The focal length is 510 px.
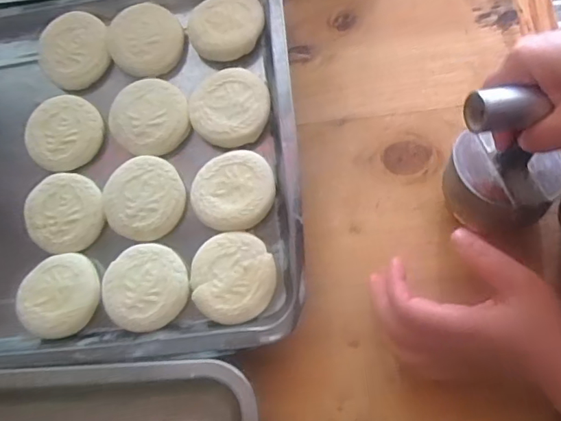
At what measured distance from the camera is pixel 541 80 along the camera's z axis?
0.31 m

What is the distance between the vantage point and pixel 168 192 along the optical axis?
43.2cm

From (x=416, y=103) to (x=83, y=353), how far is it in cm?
35.1

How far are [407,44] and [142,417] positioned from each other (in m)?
0.40

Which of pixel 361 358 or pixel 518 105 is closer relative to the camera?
pixel 518 105

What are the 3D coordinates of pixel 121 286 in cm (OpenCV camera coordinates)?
(-12.9, 6.2, 41.5)

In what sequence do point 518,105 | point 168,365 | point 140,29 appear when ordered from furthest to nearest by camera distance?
point 140,29 → point 168,365 → point 518,105

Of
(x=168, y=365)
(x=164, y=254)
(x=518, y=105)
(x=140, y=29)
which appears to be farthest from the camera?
(x=140, y=29)

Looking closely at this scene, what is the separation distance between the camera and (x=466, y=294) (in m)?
0.40

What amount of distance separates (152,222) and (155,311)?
73 mm

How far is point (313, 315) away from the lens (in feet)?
1.36

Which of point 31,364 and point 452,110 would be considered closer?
point 31,364

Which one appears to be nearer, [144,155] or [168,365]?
[168,365]

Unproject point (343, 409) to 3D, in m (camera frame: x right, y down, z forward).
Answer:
(0.050, 0.157, 0.404)

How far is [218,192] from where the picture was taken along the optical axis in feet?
1.38

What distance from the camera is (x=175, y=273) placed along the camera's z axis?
416 millimetres

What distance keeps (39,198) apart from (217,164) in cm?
16.1

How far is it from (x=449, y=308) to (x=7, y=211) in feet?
1.33

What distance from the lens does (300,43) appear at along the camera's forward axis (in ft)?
1.58

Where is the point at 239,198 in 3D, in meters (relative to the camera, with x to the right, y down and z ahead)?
(-0.033, -0.010, 0.414)

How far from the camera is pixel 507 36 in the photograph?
1.511 ft

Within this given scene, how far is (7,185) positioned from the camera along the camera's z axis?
0.49 meters

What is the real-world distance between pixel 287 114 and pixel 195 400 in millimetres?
247
